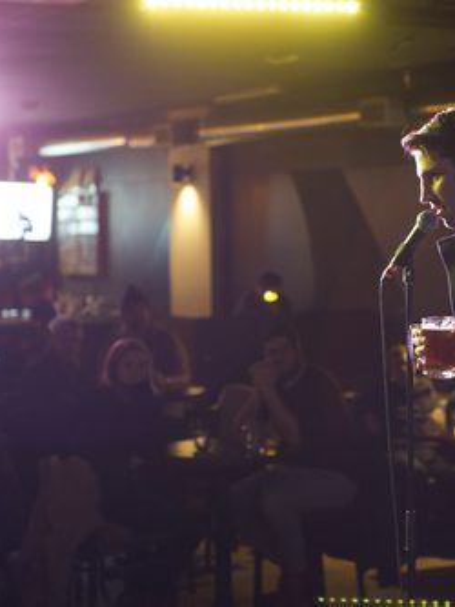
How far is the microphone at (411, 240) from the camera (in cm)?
294.3
